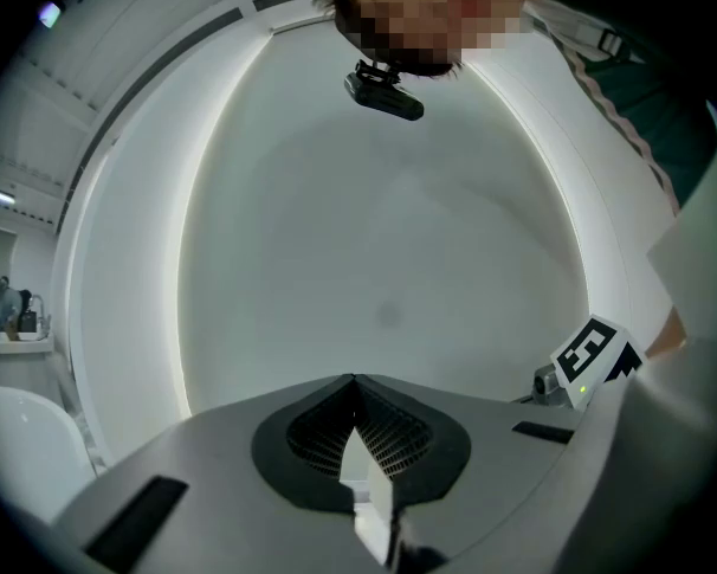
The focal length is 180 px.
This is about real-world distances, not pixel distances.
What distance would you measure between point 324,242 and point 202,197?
284 mm

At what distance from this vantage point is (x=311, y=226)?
0.249 metres

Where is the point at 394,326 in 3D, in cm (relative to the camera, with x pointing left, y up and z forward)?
(-4.9, -5.3, 23.7)

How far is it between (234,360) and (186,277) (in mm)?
176

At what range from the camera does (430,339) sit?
9.12 inches

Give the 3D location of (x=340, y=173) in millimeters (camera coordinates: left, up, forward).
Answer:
(27, 176, 249)

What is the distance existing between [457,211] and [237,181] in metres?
0.377

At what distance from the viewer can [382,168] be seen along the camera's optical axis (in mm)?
246

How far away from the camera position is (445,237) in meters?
0.239

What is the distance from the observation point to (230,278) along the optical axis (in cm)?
24.6

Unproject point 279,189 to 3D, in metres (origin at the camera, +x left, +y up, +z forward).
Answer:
(0.125, 0.158, 0.253)

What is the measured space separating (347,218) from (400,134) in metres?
0.172

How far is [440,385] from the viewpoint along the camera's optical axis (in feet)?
0.735

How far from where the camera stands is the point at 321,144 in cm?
25.1

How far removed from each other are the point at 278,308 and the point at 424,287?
208 millimetres

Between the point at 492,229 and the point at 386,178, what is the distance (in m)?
0.179

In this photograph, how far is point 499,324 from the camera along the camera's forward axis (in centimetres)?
22.1

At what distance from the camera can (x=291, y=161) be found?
0.836ft
